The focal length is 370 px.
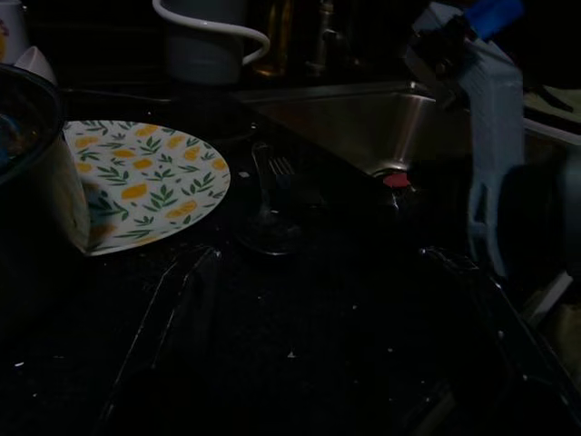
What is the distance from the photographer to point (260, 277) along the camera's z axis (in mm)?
210

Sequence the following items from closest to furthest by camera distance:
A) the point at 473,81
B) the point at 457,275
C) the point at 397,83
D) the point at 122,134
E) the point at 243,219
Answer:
the point at 457,275, the point at 473,81, the point at 243,219, the point at 122,134, the point at 397,83

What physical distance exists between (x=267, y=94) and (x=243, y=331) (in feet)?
1.59

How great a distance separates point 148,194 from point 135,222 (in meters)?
0.04

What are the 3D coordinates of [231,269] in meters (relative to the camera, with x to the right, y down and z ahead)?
(-0.036, 0.030, 0.213)

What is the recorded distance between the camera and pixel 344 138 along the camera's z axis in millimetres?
723

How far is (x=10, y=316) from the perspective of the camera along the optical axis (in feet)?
0.47

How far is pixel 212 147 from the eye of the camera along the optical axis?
0.32m

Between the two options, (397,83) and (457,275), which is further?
(397,83)

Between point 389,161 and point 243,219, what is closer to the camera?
point 243,219

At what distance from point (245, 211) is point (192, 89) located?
29.2 cm

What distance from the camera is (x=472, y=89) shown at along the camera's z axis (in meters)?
0.16

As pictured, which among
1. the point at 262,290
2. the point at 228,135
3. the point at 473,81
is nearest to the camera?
the point at 473,81

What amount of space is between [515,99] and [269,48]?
1.481ft

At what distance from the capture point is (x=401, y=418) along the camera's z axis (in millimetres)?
154

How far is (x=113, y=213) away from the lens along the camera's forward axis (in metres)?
0.24

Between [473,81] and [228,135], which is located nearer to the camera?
[473,81]

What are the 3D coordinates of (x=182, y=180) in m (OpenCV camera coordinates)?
(-0.086, -0.028, 0.281)

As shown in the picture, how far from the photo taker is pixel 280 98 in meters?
0.61

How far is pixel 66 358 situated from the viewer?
0.500ft

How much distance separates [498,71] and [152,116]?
334 mm

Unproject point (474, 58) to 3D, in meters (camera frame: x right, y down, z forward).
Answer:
(0.075, -0.066, 0.153)

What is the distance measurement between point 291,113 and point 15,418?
56.3 centimetres
